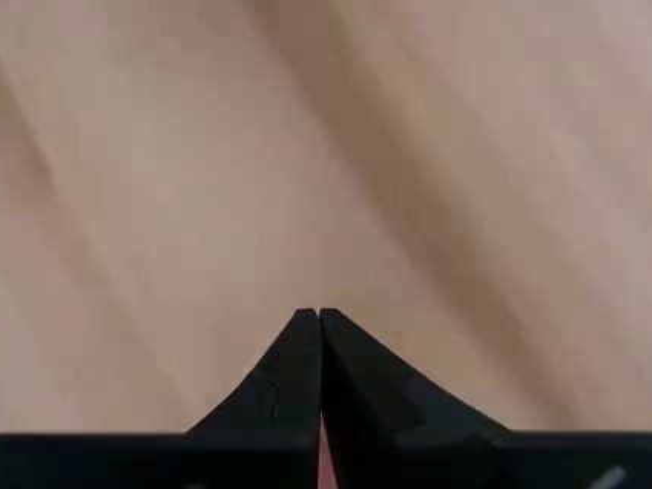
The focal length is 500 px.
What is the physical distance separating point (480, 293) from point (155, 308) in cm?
13.4

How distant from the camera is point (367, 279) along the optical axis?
20.6cm

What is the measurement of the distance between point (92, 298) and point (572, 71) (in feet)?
0.724

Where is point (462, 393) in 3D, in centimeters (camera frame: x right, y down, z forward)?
(5.4, 5.9, 20.5)

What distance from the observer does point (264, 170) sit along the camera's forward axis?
207 mm

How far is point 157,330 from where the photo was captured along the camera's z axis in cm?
20.3

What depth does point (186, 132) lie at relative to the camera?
0.208 meters

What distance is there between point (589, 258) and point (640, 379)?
1.99 inches

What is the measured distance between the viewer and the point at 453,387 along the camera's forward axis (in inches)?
8.06

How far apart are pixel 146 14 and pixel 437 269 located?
0.545 ft

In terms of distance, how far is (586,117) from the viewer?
0.211 meters

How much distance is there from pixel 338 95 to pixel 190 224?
0.270 feet

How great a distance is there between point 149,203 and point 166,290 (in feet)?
0.125

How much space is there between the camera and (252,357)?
20.4cm

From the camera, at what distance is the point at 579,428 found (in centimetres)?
20.5

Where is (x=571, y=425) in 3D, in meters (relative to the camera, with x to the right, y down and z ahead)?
(0.095, 0.071, 0.205)

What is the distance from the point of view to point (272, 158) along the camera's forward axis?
0.208 meters

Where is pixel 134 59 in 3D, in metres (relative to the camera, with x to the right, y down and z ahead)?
(-0.084, -0.081, 0.209)
